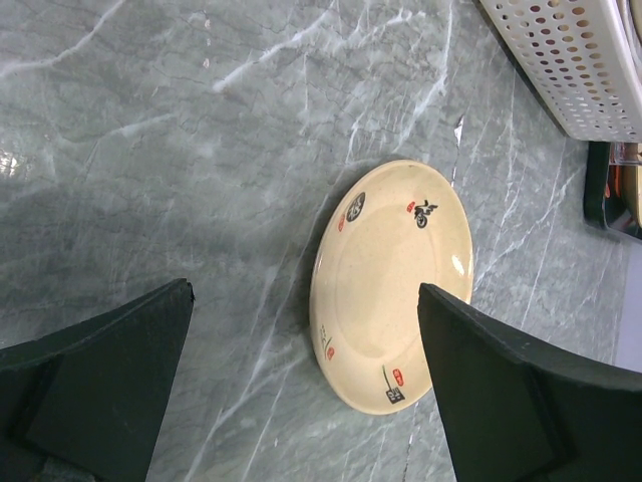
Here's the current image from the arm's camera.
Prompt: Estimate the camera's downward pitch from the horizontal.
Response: 49 deg

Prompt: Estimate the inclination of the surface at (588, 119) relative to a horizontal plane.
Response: 75 deg

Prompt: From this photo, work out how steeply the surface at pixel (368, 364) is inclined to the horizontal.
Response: 17 deg

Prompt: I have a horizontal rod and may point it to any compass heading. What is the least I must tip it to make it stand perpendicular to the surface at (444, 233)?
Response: 57 deg

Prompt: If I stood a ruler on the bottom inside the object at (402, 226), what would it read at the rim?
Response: 1.5 centimetres

